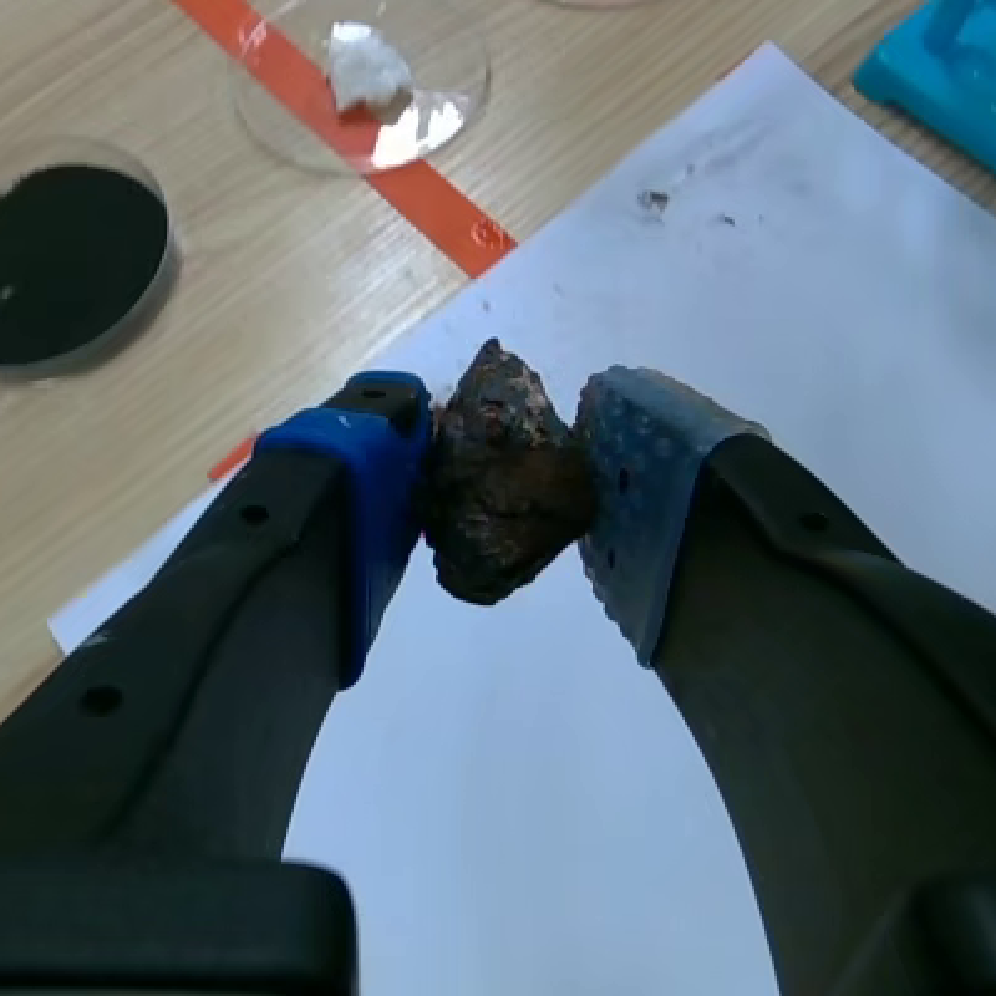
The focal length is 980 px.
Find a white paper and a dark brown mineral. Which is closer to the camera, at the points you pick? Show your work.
White paper: pixel (805, 300), depth ≈ 29.8 cm
Dark brown mineral: pixel (501, 506), depth ≈ 13.9 cm
Compare the depths: 13.9 < 29.8
Closer: dark brown mineral
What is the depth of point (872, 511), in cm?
26.9
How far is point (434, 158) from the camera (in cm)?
33.1
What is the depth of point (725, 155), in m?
0.320
